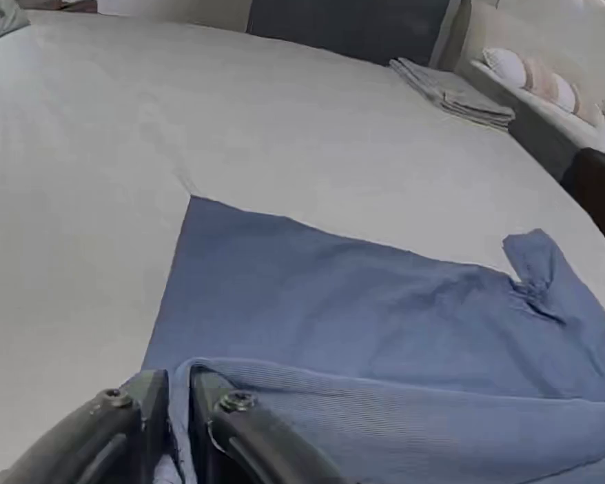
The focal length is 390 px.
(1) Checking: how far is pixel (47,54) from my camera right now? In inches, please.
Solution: 24.1 in
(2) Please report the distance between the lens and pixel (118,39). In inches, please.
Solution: 30.4 in
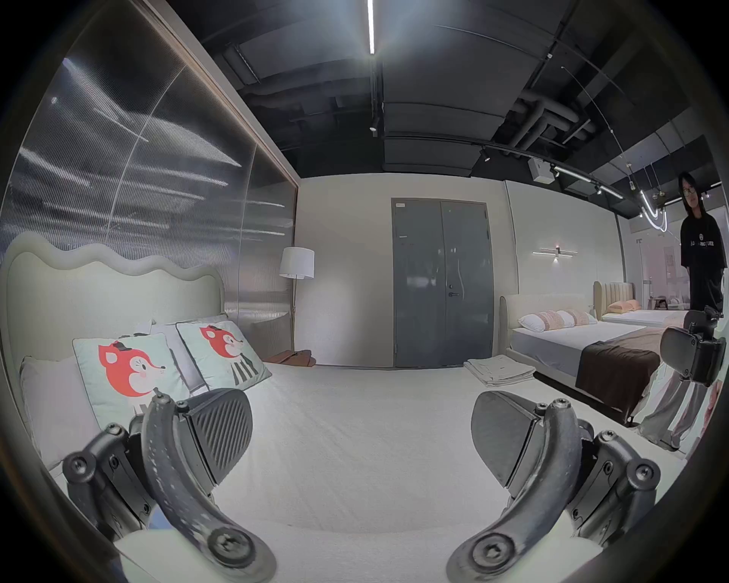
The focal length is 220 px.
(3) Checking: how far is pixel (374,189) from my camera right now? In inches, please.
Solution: 112.6 in
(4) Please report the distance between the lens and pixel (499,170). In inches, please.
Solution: 107.9 in
